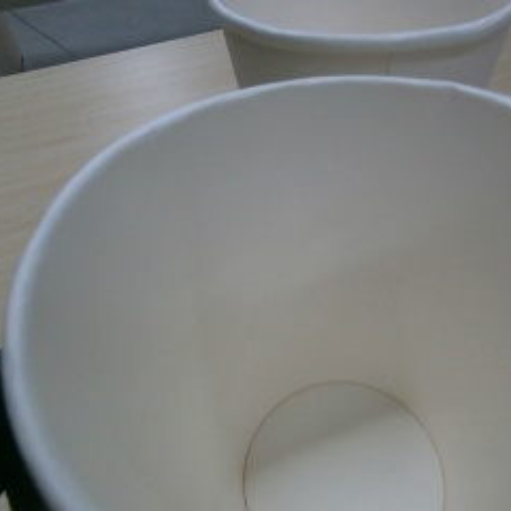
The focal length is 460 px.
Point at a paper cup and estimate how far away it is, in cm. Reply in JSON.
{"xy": [435, 39], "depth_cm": 9.6}
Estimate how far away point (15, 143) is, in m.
0.275
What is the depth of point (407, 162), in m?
0.099
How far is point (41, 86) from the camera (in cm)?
32.7
